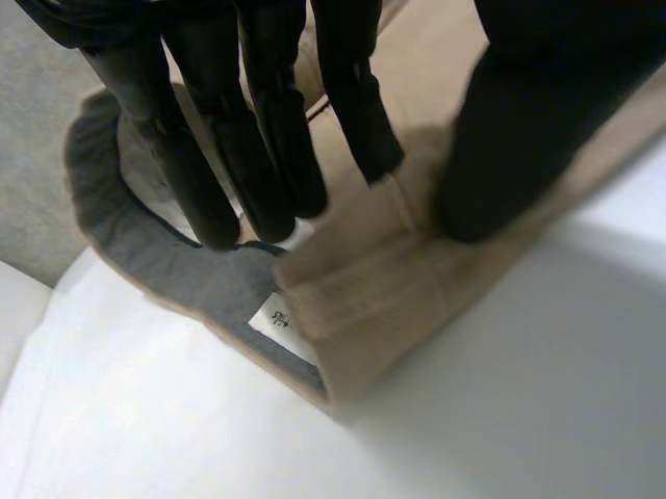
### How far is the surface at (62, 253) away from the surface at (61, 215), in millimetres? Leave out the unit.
58

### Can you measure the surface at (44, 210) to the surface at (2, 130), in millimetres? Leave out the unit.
113

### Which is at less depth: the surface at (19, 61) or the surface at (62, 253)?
surface at (19, 61)

